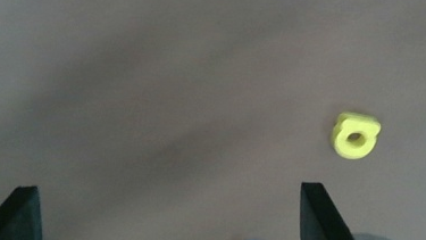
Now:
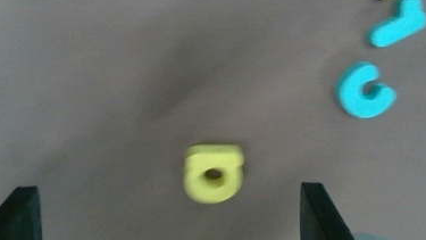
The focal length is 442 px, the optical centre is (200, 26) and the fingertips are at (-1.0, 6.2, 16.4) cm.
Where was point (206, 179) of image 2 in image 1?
[348, 139]
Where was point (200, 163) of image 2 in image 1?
[348, 126]
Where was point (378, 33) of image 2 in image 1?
out of view
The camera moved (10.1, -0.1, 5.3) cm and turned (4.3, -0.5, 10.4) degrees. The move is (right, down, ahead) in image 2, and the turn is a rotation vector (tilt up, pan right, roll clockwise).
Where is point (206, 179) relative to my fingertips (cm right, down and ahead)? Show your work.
Match in image 1: (348, 139)
Lens distortion: small
With the camera's turn undone = (348, 139) rotated by (-4.3, 0.5, -10.4) degrees = (377, 145)
Shift in x = 377 - 206 = 171 px
Pixels from centre = 377 - 200 = 177 px
Depth = (focal length × move right - pixels from centre × move ahead) / shift = (442 × 10.1 - 177 × 5.3) / 171 = (4464.2 - 938.1) / 171 = 3526.1 / 171 = 20.6 cm
Right of the camera = (x - centre x) × depth / focal length = (206 - 200) × 20.6 / 442 = 0.3 cm
Down from the camera = (y - centre y) × depth / focal length = (179 - 26) × 20.6 / 442 = 7.1 cm
From the fingertips = (right, down, depth) - fingertips = (0.3, 7.1, 20.6) - (-1.0, 6.2, 16.4) = (1.3, 0.9, 4.2) cm
Between the fingers? no
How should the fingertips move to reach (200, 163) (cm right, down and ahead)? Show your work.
Match in image 1: (348, 126)
Lens distortion: small
With the camera's turn undone = (348, 126) rotated by (-4.3, 0.5, -10.4) degrees = (374, 132)
Shift in x = 374 - 200 = 174 px
Pixels from centre = 374 - 200 = 174 px
Depth = (focal length × move right - pixels from centre × move ahead) / shift = (442 × 10.1 - 174 × 5.3) / 174 = (4464.2 - 922.2) / 174 = 3542 / 174 = 20.4 cm
Right of the camera = (x - centre x) × depth / focal length = (200 - 200) × 20.4 / 442 = 0.0 cm
Down from the camera = (y - centre y) × depth / focal length = (163 - 26) × 20.4 / 442 = 6.3 cm
From the fingertips = (right, down, depth) - fingertips = (0.0, 6.3, 20.4) - (-1.0, 6.2, 16.4) = (1.0, 0.1, 4.0) cm
Between the fingers? no
